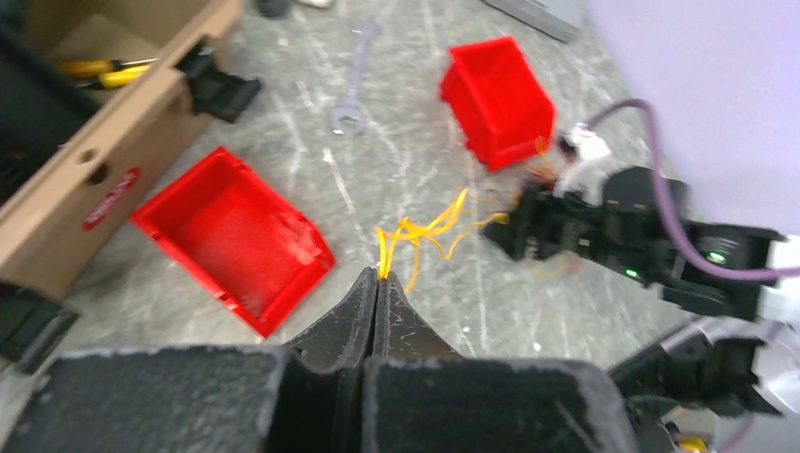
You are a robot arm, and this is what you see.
Width of the red bin seen at (492, 92) greater than 7 centimetres? yes
I need the length of the red bin seen at (492, 92). Round it. Spell it out. nineteen centimetres
Could you figure out which of the tan toolbox seen at (62, 214) and the red bin seen at (492, 92) is farther away? the red bin
Any idea how far the tan toolbox seen at (62, 214) is from the red bin seen at (492, 92)? Round it. Spell it out. fifty-nine centimetres
